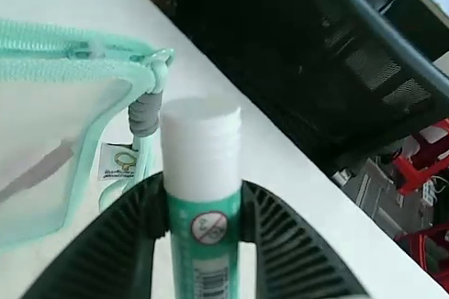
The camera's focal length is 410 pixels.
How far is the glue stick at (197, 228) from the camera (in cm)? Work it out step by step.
Actual span ≈ 2.0 cm
Opposite edges: (171, 229), (238, 228)
Apparent span = √((238 - 171)² + (229 - 228)²) = 67 px
Depth = focal length × actual span / apparent span = 410 × 2.0 / 67 = 12.2 cm
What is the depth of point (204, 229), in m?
0.121
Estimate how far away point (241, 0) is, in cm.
66.2
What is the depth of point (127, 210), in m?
0.113
